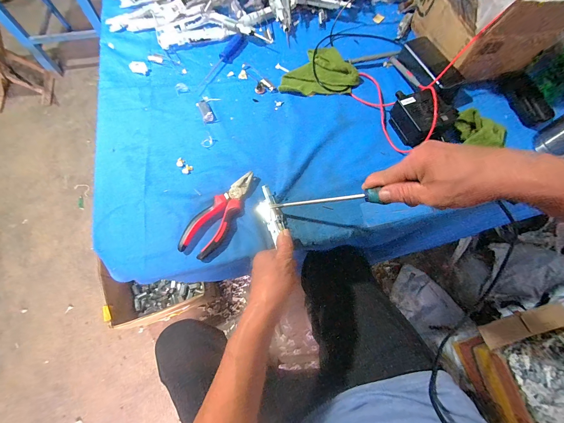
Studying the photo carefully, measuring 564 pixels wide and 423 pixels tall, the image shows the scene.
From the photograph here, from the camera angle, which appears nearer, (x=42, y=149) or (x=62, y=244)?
(x=62, y=244)

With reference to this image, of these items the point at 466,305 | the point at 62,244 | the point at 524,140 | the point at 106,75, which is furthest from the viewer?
the point at 62,244

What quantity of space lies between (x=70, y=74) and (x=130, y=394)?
158.5 centimetres

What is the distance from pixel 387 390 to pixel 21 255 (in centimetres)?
138.7

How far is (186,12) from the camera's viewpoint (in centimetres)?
56.8

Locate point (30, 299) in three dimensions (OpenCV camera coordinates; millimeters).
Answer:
(-956, 336, 966)

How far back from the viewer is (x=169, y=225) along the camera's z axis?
1.329 feet

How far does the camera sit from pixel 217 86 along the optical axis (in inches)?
20.17

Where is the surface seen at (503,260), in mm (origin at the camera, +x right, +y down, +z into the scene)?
(729, 161, 835)

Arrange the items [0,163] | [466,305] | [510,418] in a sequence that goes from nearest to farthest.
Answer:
[510,418] < [466,305] < [0,163]

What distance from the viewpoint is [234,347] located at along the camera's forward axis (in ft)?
0.915

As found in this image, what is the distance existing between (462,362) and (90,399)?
1.240 m

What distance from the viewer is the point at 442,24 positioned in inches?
18.91

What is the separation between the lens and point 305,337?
90.7 cm

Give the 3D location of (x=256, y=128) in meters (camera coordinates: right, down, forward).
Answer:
(-0.047, -0.155, 0.477)

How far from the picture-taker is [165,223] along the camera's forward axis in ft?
1.331

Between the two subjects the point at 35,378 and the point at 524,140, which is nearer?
the point at 524,140

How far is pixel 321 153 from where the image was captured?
451 millimetres

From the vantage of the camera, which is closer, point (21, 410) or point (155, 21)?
point (155, 21)

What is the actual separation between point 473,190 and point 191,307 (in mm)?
948

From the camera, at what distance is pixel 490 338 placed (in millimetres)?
707

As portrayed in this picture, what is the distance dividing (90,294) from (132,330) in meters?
0.247

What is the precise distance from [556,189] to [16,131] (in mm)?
1893
